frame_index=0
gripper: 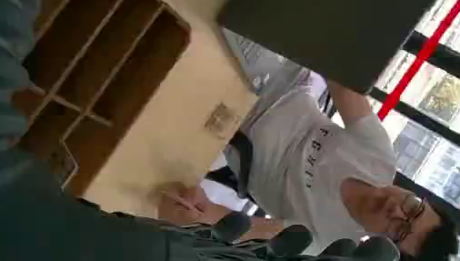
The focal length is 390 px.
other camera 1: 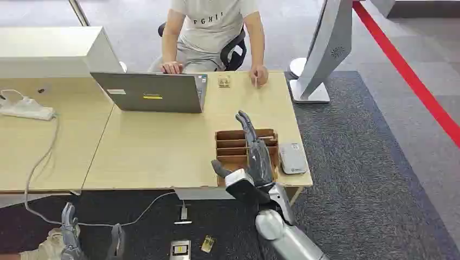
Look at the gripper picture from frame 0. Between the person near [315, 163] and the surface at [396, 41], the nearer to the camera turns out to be the surface at [396, 41].
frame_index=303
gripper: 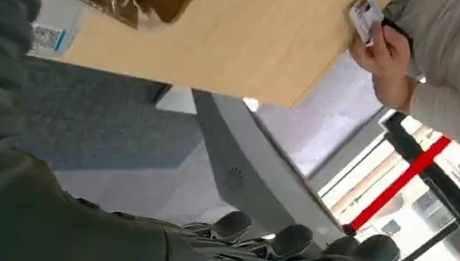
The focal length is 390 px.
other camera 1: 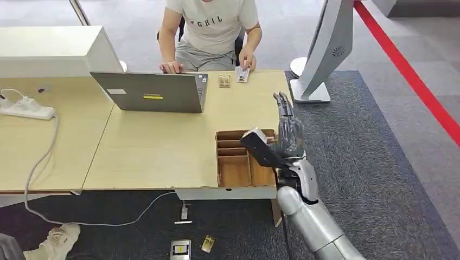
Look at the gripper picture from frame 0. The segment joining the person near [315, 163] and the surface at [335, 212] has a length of one hundred thirty-two millimetres.
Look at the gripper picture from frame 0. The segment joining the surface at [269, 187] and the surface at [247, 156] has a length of one hundred two millimetres.
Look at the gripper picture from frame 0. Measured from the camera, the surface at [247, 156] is one thousand sixty-seven millimetres away.
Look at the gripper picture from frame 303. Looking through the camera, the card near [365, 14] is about six hundred twenty-four millimetres away.
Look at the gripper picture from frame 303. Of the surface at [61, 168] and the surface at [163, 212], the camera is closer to the surface at [61, 168].
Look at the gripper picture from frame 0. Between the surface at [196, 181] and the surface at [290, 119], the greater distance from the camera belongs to the surface at [290, 119].
